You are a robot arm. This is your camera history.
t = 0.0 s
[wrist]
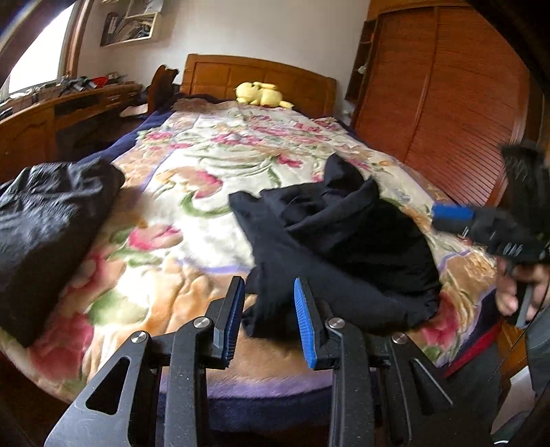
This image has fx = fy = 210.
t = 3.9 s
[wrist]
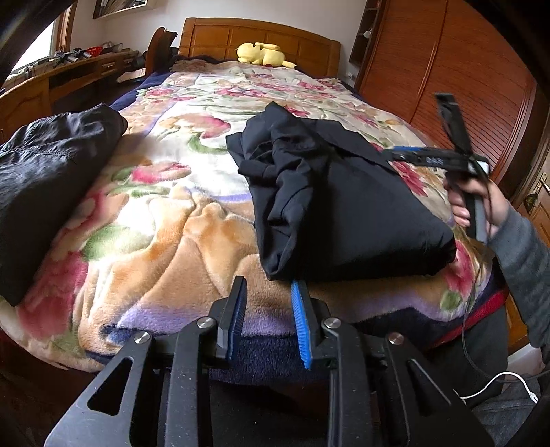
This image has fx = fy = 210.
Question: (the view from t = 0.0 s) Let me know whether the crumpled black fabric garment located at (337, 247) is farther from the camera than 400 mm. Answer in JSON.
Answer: {"answer": false}

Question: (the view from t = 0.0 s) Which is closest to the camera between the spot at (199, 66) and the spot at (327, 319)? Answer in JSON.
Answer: {"answer": "spot at (327, 319)"}

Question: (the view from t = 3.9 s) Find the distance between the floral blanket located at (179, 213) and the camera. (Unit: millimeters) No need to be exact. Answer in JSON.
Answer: {"answer_mm": 167}

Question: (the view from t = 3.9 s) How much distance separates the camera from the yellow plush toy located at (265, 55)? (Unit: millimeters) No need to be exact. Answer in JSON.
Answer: {"answer_mm": 1167}

